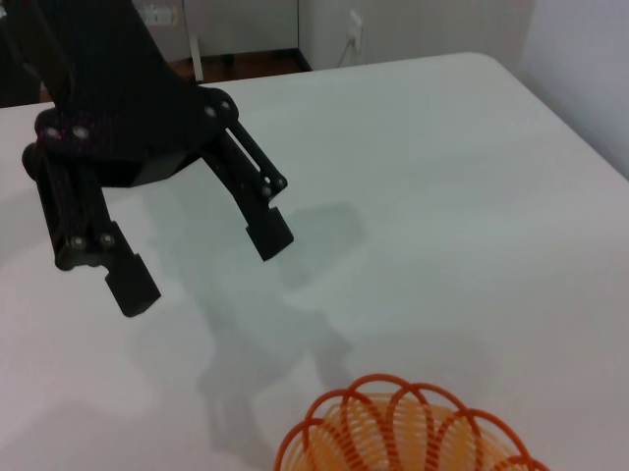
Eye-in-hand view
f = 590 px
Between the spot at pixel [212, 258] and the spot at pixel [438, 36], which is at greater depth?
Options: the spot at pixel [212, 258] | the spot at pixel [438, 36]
the spot at pixel [438, 36]

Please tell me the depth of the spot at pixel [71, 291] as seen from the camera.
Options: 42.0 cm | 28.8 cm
42.0 cm

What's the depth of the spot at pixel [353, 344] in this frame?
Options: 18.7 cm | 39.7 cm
39.7 cm

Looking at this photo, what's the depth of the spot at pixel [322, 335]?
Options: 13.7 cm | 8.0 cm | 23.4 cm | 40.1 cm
40.1 cm

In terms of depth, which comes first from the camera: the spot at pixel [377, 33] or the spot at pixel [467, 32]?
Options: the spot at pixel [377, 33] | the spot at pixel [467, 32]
the spot at pixel [467, 32]

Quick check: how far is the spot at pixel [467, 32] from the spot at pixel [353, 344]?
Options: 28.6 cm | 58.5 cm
58.5 cm

